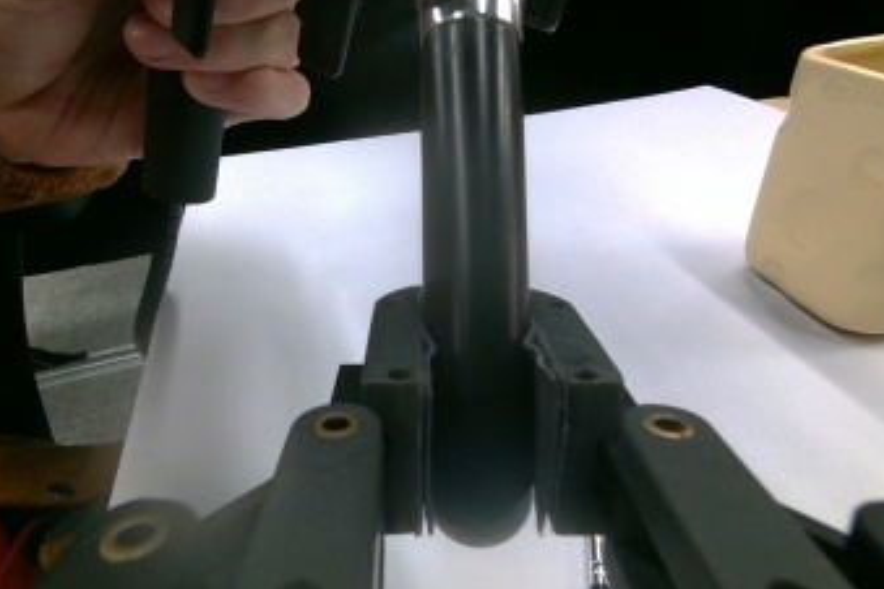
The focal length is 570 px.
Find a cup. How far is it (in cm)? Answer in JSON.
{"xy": [872, 186], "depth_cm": 21.7}
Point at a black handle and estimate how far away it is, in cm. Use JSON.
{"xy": [473, 251], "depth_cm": 8.2}
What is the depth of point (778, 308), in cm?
27.3
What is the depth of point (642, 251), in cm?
32.4
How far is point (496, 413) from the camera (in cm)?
8.4
